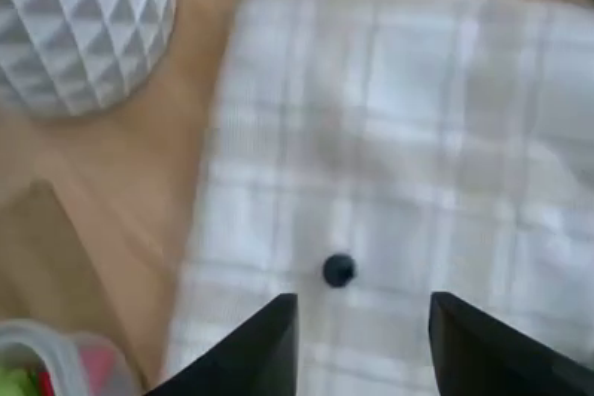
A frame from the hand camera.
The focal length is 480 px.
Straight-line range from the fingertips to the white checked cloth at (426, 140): 0.13 m.
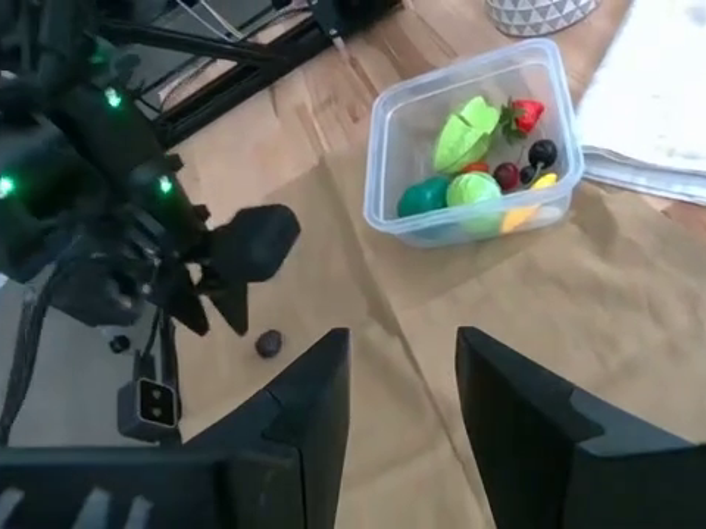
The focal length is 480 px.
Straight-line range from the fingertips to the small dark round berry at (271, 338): 0.35 m.
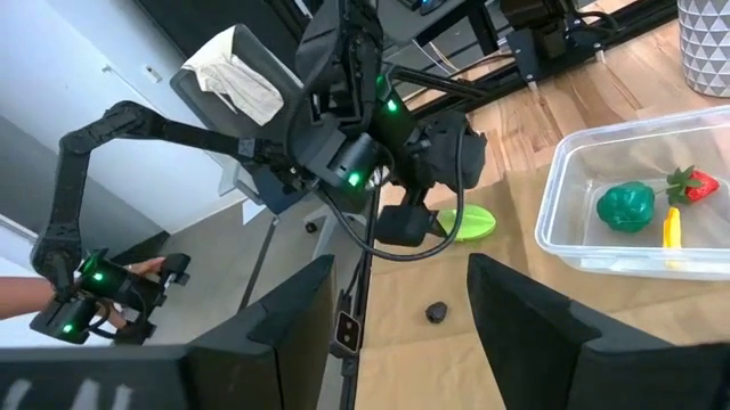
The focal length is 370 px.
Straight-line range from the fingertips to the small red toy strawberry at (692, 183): 0.39 m.
